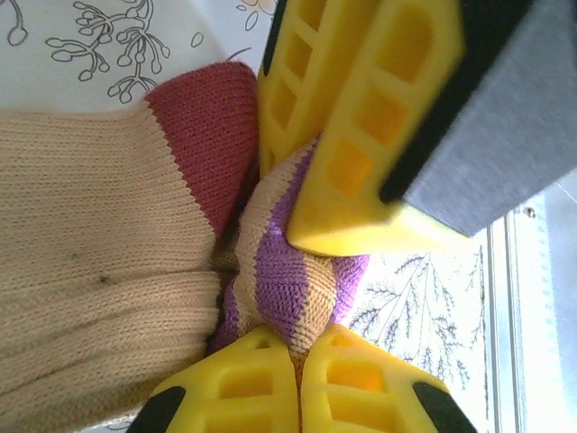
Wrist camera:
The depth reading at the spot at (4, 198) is 7.4 centimetres.
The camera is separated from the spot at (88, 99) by 9.4 centimetres.
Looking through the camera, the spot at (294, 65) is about 8.2 centimetres away.
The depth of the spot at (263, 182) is 8.8 centimetres.
